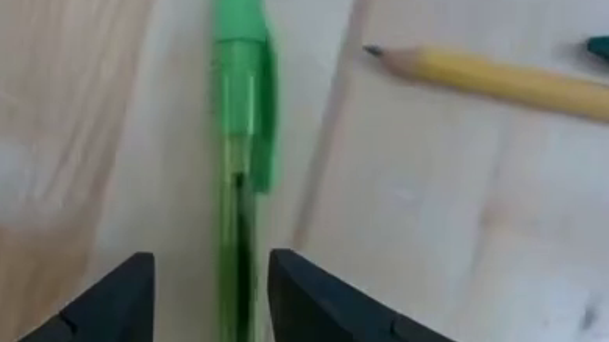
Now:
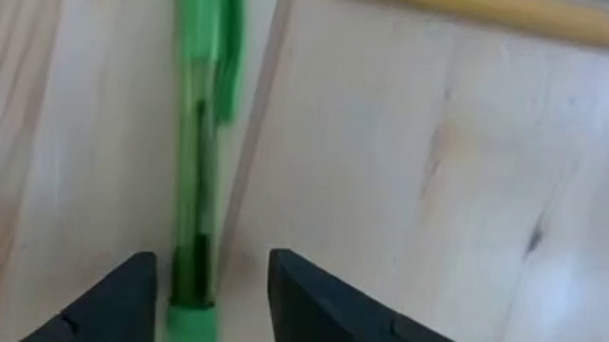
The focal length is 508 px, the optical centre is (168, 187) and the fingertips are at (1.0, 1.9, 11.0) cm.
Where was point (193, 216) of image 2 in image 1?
[235, 280]
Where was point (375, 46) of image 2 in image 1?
[426, 127]
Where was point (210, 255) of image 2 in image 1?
[252, 321]
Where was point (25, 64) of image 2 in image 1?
[98, 134]
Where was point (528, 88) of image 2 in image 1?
[579, 169]
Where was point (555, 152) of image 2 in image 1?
[607, 233]
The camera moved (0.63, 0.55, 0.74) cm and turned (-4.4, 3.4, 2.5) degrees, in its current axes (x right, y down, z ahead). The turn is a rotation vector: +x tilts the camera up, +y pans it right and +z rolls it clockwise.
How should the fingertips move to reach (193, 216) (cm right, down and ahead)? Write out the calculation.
Match in image 1: (235, 280)
Lens distortion: small
Without the rotation = (235, 280) rotated by (4.4, -3.4, -2.5) degrees = (207, 237)
Parallax in y = 237 - 216 = 21 px
Pixels from centre = 237 - 187 = 50 px
Depth = (focal length · move down - pixels from centre · move ahead) / parallax = (508 · 0.55 - 50 · 0.74) / 21 = (279.4 - 37) / 21 = 242.4 / 21 = 11.5 cm
Right of the camera = (x - centre x) · depth / focal length = (193 - 168) · 11.5 / 508 = 0.6 cm
Down from the camera = (y - centre y) · depth / focal length = (216 - 187) · 11.5 / 508 = 0.7 cm
Offset = (right, down, depth) - fingertips = (0.6, 0.7, 11.5) - (1.0, 1.9, 11.0) = (-0.4, -1.2, 0.5) cm
Between the fingers? maybe
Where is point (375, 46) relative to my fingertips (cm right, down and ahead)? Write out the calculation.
Match in image 1: (426, 127)
Lens distortion: small
Without the rotation = (426, 127) rotated by (4.4, -3.4, -2.5) degrees = (389, 79)
Parallax in y = 79 - 46 = 33 px
Pixels from centre = 79 - 187 = -108 px
Depth = (focal length · move down - pixels from centre · move ahead) / parallax = (508 · 0.55 - (-108) · 0.74) / 33 = (279.4 - (-79.92)) / 33 = 359.32 / 33 = 10.9 cm
Right of the camera = (x - centre x) · depth / focal length = (375 - 168) · 10.9 / 508 = 4.4 cm
Down from the camera = (y - centre y) · depth / focal length = (46 - 187) · 10.9 / 508 = -3.0 cm
Offset = (right, down, depth) - fingertips = (4.4, -3.0, 10.9) - (1.0, 1.9, 11.0) = (3.4, -4.9, -0.1) cm
Between the fingers? no
